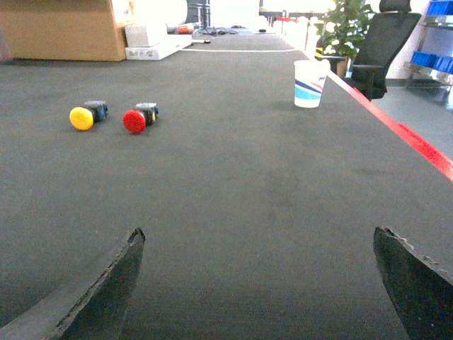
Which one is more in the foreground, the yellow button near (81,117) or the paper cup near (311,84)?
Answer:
The yellow button is the nearer one.
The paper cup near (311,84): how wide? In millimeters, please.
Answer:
It's about 63 millimeters across.
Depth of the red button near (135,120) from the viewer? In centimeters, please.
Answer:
Around 48.8 centimeters.
